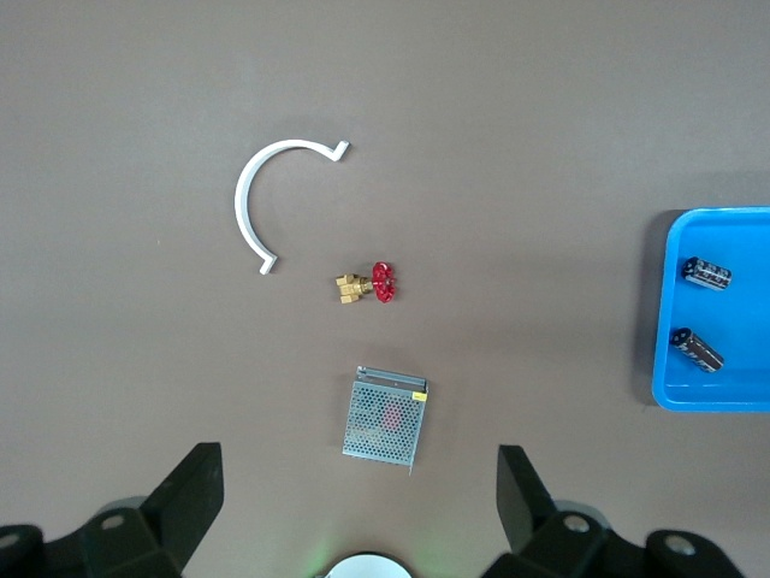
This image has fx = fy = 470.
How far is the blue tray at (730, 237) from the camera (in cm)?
60.9
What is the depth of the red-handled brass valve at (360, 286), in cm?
61.5
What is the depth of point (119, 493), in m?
0.715
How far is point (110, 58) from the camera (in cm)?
58.4
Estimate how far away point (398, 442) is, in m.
0.632
